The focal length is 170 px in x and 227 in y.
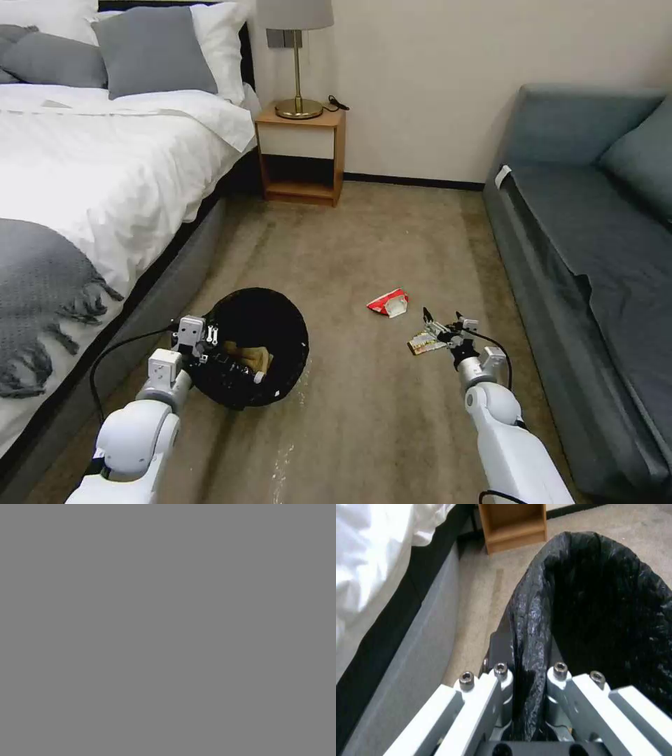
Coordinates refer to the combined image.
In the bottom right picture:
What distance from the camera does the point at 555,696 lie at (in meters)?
0.088

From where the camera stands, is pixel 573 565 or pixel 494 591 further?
pixel 494 591

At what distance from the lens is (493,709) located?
0.264 feet

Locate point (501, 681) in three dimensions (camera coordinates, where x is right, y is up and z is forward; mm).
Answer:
(-1, -21, 90)

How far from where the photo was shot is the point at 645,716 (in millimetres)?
63

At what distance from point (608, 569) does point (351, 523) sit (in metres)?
0.378

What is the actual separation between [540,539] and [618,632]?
999mm

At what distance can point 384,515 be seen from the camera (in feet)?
1.083

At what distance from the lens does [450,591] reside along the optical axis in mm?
724

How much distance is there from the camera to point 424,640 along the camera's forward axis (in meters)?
0.505

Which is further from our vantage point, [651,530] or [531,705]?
[651,530]

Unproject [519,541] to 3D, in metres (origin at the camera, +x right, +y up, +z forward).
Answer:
(0.111, 0.434, 1.126)

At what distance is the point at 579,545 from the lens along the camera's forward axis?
15.8 centimetres

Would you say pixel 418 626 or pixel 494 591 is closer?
pixel 418 626

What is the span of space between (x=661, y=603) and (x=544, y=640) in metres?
0.170

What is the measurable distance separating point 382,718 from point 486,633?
0.407 m

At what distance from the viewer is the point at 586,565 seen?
171 mm

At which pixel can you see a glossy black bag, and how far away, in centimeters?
(602,609), 20.8 centimeters
